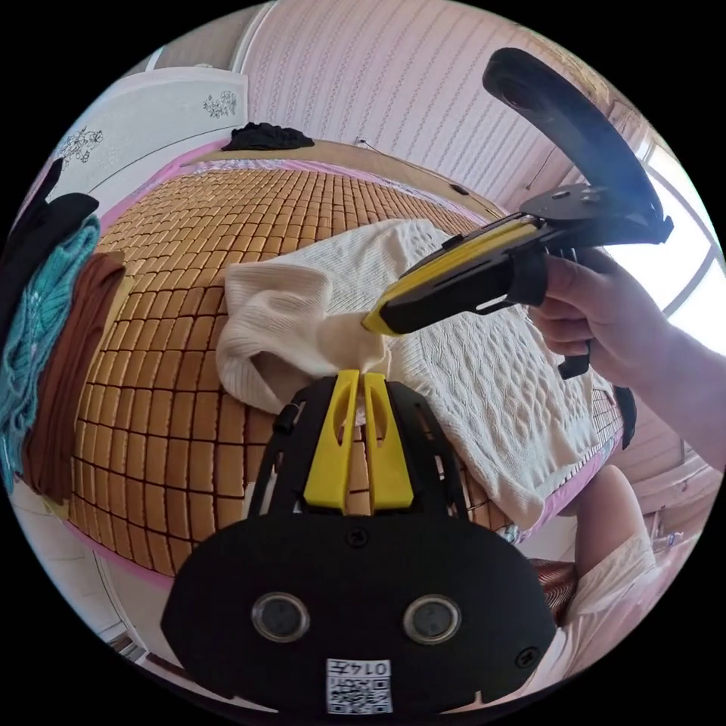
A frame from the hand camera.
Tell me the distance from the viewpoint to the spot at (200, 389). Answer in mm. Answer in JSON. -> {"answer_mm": 148}
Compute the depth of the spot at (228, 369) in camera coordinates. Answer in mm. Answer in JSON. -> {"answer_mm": 134}
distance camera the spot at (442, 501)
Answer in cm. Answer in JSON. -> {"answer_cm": 5.8}
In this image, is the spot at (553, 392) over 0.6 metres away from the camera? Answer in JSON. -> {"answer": false}
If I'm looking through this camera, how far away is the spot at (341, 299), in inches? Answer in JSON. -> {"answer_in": 8.8}
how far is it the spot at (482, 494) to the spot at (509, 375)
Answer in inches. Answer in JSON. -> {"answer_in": 6.4}
